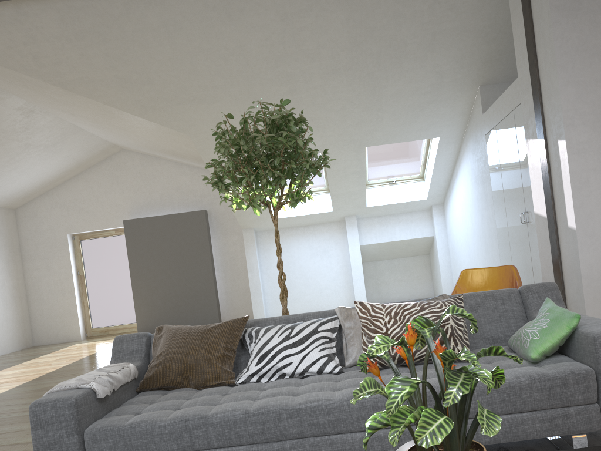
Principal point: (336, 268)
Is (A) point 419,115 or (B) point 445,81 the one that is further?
(A) point 419,115

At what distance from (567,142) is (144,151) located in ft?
27.1

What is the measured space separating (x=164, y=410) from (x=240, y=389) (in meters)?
0.36

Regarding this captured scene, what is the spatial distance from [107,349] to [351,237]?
14.6 ft

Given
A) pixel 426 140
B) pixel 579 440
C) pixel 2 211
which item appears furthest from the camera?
pixel 2 211

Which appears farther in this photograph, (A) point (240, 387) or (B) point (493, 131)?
(B) point (493, 131)

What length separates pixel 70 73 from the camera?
214 inches

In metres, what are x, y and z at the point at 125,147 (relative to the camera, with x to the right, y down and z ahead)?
(-4.06, -2.33, 10.05)

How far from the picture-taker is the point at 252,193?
3420 mm

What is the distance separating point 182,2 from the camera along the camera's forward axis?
4791 mm

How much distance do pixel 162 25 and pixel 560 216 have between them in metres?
4.05

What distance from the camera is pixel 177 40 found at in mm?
5192

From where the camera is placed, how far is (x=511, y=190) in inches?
222

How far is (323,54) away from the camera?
559 cm

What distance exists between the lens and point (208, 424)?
6.92ft

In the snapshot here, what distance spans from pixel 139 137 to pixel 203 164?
1564 mm

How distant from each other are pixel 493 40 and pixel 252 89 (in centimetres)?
272

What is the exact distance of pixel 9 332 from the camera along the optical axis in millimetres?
9814

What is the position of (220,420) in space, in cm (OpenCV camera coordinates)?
(-47, 61, 211)

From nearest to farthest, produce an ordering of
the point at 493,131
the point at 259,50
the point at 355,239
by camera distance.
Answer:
1. the point at 259,50
2. the point at 493,131
3. the point at 355,239

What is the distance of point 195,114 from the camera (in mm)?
6272

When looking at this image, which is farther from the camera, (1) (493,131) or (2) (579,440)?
(1) (493,131)

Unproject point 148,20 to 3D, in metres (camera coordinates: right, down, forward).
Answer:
(-1.78, -2.35, 4.93)
